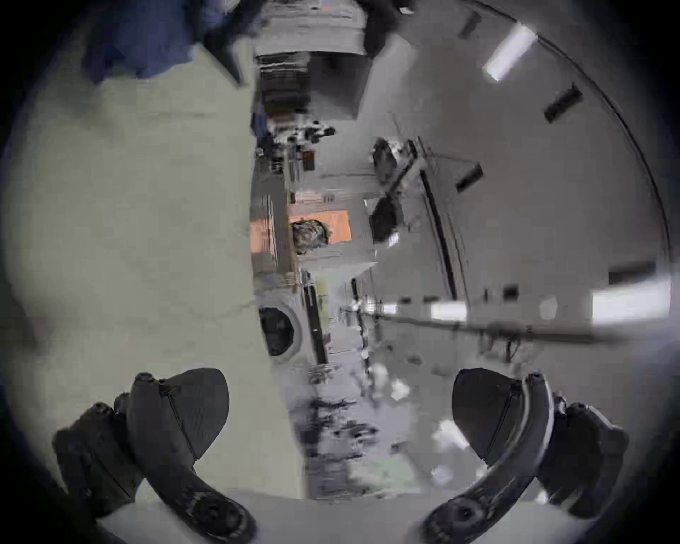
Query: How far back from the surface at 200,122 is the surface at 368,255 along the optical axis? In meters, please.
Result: Close to 6.48m.
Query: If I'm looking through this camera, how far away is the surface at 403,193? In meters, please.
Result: I'd say 6.15m.
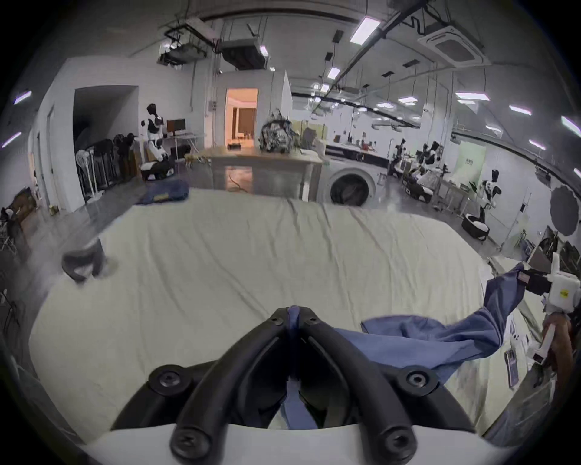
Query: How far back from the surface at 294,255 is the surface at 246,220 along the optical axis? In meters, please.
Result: Close to 0.13m.
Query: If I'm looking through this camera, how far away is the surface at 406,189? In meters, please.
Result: I'd say 3.77m.
